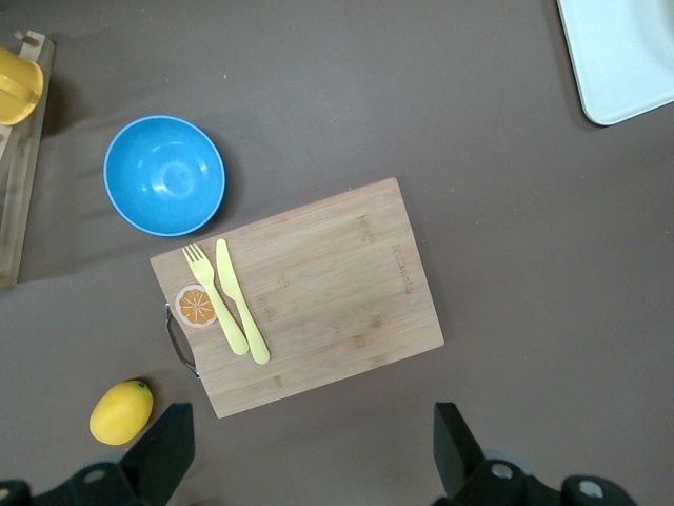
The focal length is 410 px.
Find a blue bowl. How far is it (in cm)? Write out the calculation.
Pixel: (162, 168)
Opposite edges: (104, 176), (224, 176)
Apparent size = 224 - 104 = 120 px
Physical size ≈ 13.2 cm
Distance = focal length · physical size / apparent size = 410 · 13.2 / 120 = 45.1 cm
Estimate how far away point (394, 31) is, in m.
0.497
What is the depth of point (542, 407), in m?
0.595
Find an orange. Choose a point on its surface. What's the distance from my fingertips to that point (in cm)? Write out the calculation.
Where the fingertips would meet: at (314, 412), depth ≈ 16.4 cm
Orange: at (195, 311), depth ≈ 52.6 cm
Forward = object depth - fingertip depth = 52.6 - 16.4 = 36.2 cm
Right of the fingertips ≈ -17.7 cm
Down from the fingertips ≈ 0.7 cm
Straight-line distance = √(forward² + right² + down²) = √(36.2² + (-17.7)² + 0.7²) = 40.3 cm
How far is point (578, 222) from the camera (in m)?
0.551
